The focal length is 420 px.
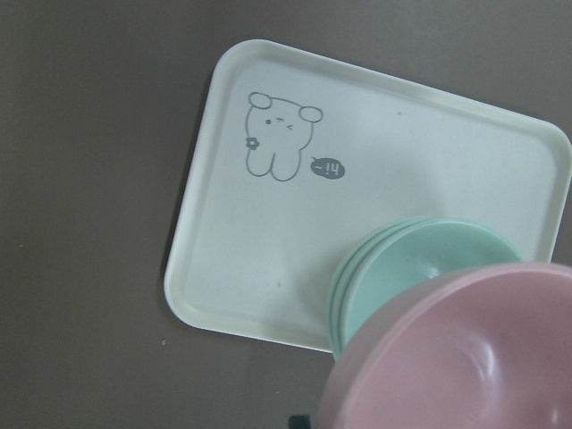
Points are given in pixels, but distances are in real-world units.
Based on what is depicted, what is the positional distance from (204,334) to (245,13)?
250 millimetres

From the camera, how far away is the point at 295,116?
32.7 centimetres

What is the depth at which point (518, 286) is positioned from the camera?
0.180 meters

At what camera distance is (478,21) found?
345mm

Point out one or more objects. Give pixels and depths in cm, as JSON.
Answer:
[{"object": "pink bowl", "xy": [466, 358], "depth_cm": 20.4}]

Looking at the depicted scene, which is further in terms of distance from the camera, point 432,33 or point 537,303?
point 432,33

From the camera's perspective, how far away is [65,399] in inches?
12.39

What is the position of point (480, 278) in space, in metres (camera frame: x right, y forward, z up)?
(0.078, 0.166, -0.025)

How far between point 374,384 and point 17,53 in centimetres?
32.3

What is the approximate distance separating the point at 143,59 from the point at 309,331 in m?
0.246

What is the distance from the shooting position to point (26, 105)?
0.986ft

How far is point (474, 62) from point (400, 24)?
70 millimetres

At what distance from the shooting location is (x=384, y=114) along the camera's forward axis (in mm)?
337

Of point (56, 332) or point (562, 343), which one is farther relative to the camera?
point (56, 332)

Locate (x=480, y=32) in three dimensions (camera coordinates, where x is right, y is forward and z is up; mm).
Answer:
(161, 345, 154)

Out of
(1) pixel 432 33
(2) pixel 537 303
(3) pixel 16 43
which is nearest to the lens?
(2) pixel 537 303

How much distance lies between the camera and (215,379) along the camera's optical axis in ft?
1.081

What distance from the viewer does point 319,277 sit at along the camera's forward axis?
33.6 centimetres
